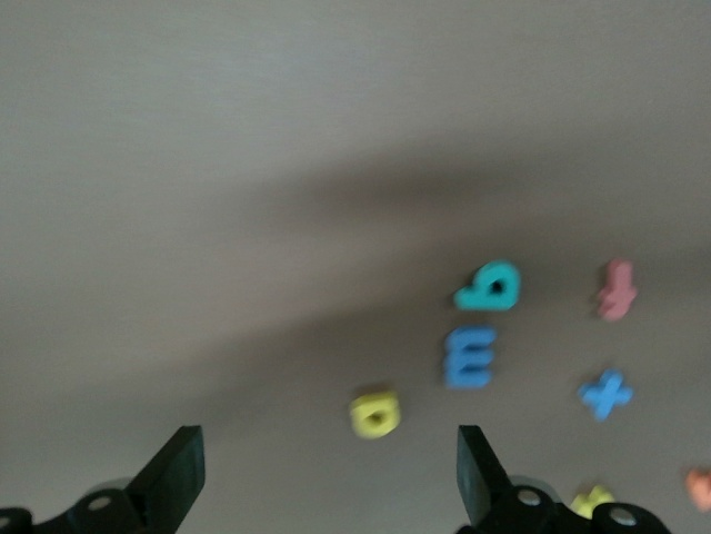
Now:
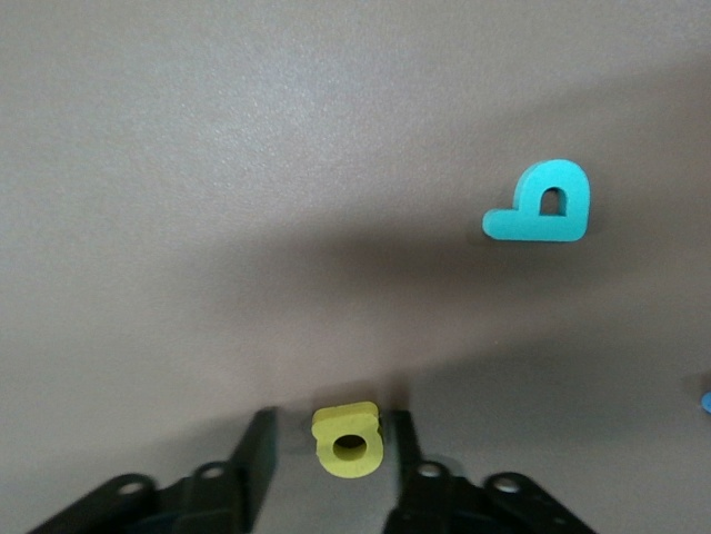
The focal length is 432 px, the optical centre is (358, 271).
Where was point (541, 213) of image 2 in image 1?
[489, 292]
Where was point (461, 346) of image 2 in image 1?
[441, 362]
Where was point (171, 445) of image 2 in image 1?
[266, 420]
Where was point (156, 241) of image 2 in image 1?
[261, 305]
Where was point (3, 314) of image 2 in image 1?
[165, 346]
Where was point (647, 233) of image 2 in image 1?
[551, 300]
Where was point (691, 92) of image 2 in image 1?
[578, 224]
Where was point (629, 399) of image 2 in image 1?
[537, 390]
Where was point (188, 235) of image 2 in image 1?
[281, 302]
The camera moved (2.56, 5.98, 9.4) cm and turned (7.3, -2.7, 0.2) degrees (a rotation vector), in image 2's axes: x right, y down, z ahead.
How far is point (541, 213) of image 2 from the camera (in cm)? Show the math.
Match in image 1: (489, 292)
Lens distortion: small
With the camera's turn undone = (489, 292) rotated by (-7.3, 2.7, -0.2) degrees = (514, 348)
Parallax in y = 348 − 213 = 135 px
Pixels from centre = 348 − 271 = 77 px
Depth = (focal length × move down − pixels from centre × move ahead) ÷ parallax = (432 × 5.98 − 77 × 9.4) ÷ 135 = (2583.36 − 723.8) ÷ 135 = 1859.56 ÷ 135 = 13.8 cm
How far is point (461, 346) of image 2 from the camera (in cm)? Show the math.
Match in image 1: (441, 362)
Lens distortion: small
With the camera's turn undone = (441, 362) rotated by (-7.3, 2.7, -0.2) degrees = (466, 422)
Parallax in y = 422 − 346 = 76 px
Pixels from centre = 422 − 271 = 151 px
Depth = (focal length × move down − pixels from centre × move ahead) ÷ parallax = (432 × 5.98 − 151 × 9.4) ÷ 76 = (2583.36 − 1419.4) ÷ 76 = 1163.96 ÷ 76 = 15.3 cm
